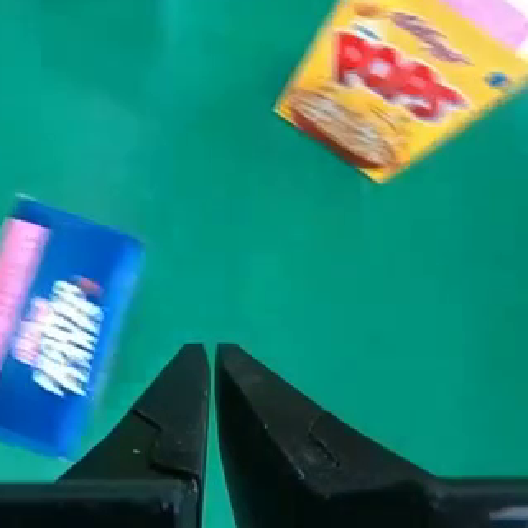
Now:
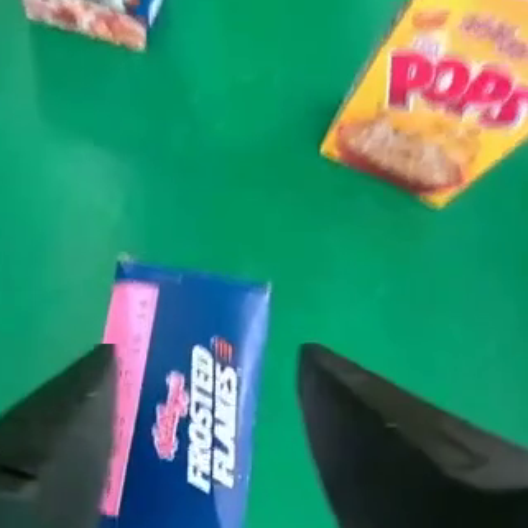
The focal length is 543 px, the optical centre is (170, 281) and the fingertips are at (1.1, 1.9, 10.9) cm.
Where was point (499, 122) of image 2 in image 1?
[425, 116]
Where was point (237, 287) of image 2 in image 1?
[118, 238]
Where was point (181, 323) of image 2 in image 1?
[62, 259]
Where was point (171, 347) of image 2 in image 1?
[46, 278]
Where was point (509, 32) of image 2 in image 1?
[431, 34]
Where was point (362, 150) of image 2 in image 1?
[312, 119]
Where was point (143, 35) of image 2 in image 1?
out of view
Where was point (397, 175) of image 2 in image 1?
[343, 147]
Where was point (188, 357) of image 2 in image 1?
[51, 287]
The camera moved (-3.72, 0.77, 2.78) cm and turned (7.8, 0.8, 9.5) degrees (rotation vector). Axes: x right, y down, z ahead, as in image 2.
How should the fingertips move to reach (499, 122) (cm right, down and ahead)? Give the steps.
Same point in image 1: (425, 116)
Lens distortion: small
Corrected for the turn = (425, 116) rotated by (-7.8, -0.8, -9.5) degrees = (384, 157)
Parallax in x = 384 - 499 = -115 px
Pixels from centre = 384 - 170 = 214 px
Depth = (focal length * move right - pixels from centre * move ahead) / parallax = (543 * (-3.72) - 214 * 2.78) / (-115) = (-2019.96 - 594.92) / (-115) = -2614.88 / (-115) = 22.7 cm
Right of the camera ~ 13.9 cm
Down from the camera ~ -6.8 cm
From the fingertips = (right, down, depth) - fingertips = (13.9, -6.8, 22.7) - (1.1, 1.9, 10.9) = (12.8, -8.7, 11.8) cm
Between the fingers? no
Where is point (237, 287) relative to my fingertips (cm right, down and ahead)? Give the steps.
Same point in image 1: (118, 238)
Lens distortion: small
Corrected for the turn = (118, 238) rotated by (-7.8, -0.8, -9.5) degrees = (110, 322)
Parallax in x = 110 - 237 = -127 px
Pixels from centre = 110 - 170 = -60 px
Depth = (focal length * move right - pixels from centre * move ahead) / parallax = (543 * (-3.72) - (-60) * 2.78) / (-127) = (-2019.96 - (-166.8)) / (-127) = -1853.16 / (-127) = 14.6 cm
Right of the camera = (x - centre x) * depth / focal length = (237 - 170) * 14.6 / 543 = 1.8 cm
Down from the camera = (y - centre y) * depth / focal length = (287 - 281) * 14.6 / 543 = 0.2 cm
From the fingertips = (right, down, depth) - fingertips = (1.8, 0.2, 14.6) - (1.1, 1.9, 10.9) = (0.7, -1.7, 3.7) cm
Between the fingers? no
